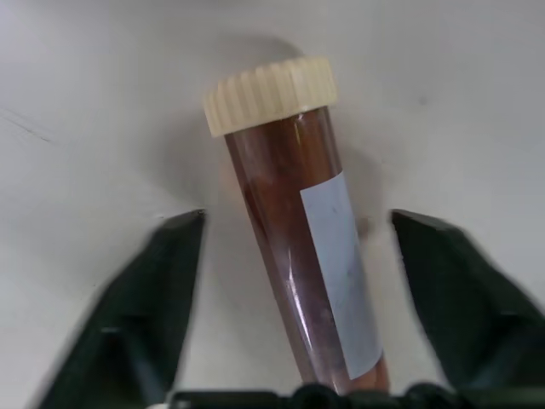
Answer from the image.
need distance the spot at pixel (221, 118) to the loose test tube near (297, 247)
In millimetres, please. Roughly is fine. Digits only. Answer: 38
I'd like the distance from the camera to the loose test tube near (297, 247). In millimetres, please. Roughly is fine. Digits only. Answer: 86
What's the camera depth reading for the spot at pixel (221, 118), in millimetres? Roughly is fine. Digits only. Answer: 84
Are the camera and the spot at pixel (75, 233) less than 200 millimetres apart? Write 1 for yes and 0 for no. Answer: 1
What's the camera depth reading for the spot at pixel (376, 337), in millimetres? Roughly is fine. Digits only. Answer: 98
Depth estimate for the spot at pixel (305, 119), please. In millimetres, please. Roughly is fine. Digits only. Answer: 81
